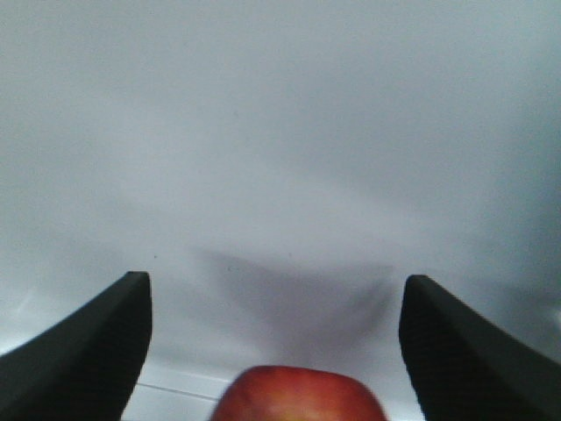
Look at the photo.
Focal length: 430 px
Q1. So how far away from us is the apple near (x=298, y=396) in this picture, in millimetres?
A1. That's 148 millimetres.

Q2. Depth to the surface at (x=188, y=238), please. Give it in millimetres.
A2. 164 millimetres, roughly.

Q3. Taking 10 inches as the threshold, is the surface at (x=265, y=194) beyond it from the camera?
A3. No.

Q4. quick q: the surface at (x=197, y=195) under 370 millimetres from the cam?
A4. Yes.

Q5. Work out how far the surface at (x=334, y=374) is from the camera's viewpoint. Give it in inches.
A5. That's 6.5 inches.

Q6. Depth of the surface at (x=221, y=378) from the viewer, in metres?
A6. Somewhere near 0.185 metres.

